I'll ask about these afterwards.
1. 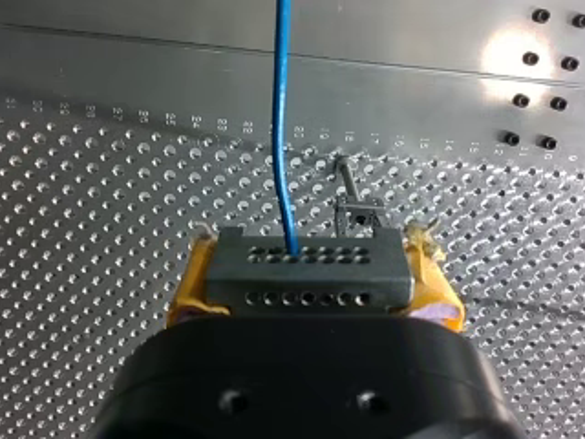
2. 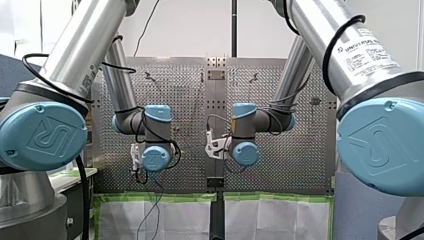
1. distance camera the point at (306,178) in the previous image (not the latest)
0.470 meters
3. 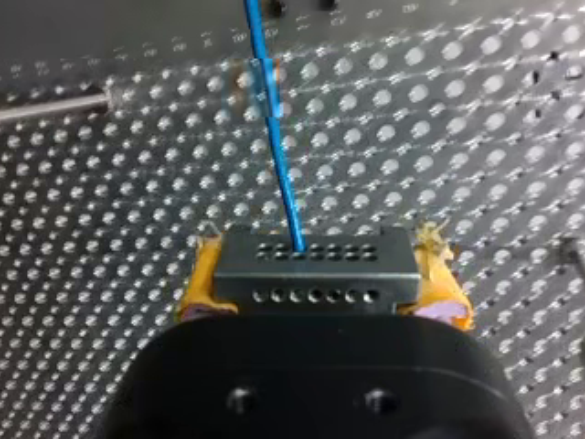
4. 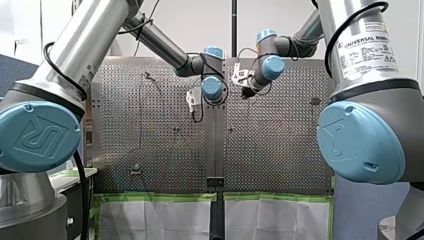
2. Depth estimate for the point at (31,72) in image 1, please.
0.445 meters
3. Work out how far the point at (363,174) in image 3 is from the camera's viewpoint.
0.339 meters
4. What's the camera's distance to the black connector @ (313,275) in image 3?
0.108 meters
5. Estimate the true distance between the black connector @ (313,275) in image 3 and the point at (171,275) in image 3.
0.303 meters
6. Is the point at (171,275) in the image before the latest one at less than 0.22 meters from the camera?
no
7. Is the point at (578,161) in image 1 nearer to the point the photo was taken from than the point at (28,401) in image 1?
yes
